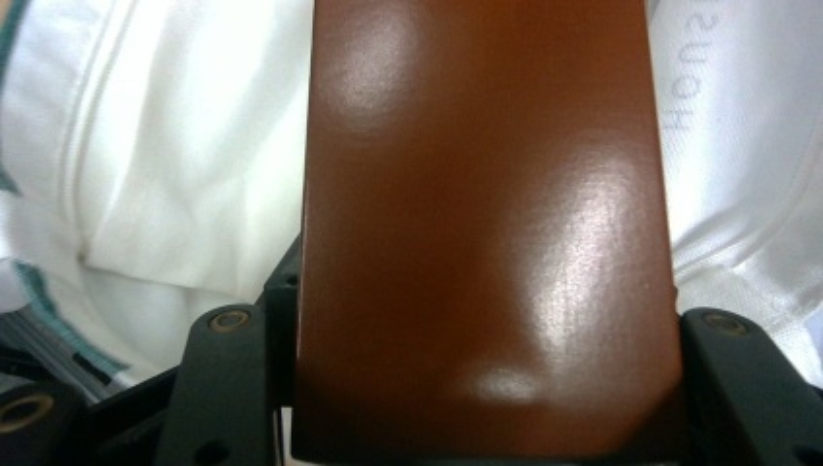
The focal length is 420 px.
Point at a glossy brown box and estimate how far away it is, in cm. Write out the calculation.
Position in the image: (490, 346)
Edge pixels: (303, 231), (666, 231)
Size in pixels = 666 − 303 = 363 px
Actual size ≈ 6.2 cm
Depth = focal length × actual size ÷ size in pixels = 420 × 6.2 ÷ 363 = 7.2 cm
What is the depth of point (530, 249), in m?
0.072
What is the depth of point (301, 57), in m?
0.215
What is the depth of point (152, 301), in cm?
17.7
